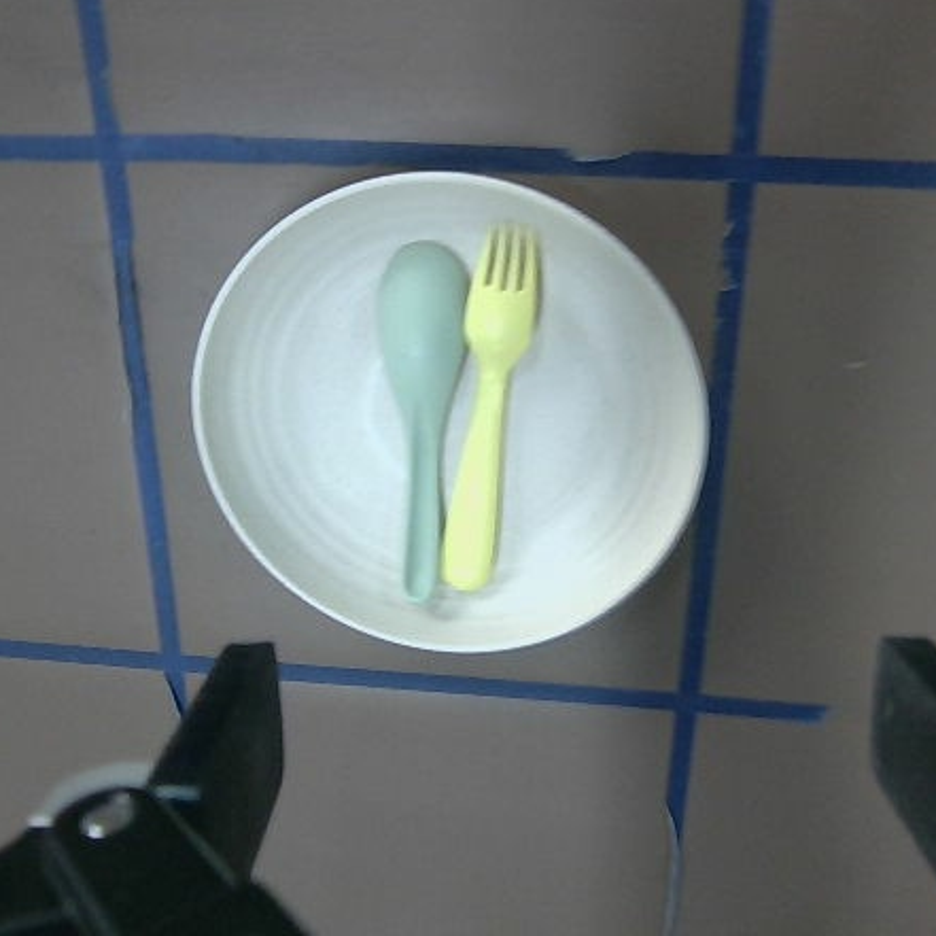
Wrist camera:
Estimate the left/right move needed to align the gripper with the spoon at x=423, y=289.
left 0.047 meters

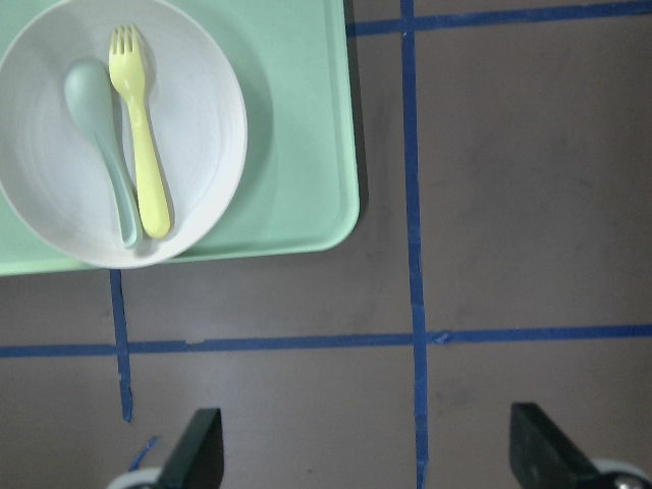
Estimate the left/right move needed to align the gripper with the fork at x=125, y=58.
left 0.163 meters

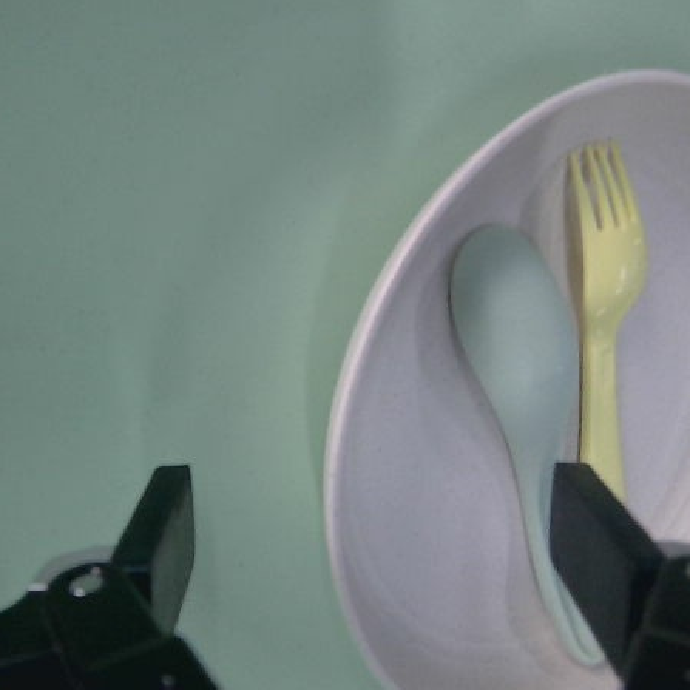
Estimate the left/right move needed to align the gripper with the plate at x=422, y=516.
right 0.018 meters

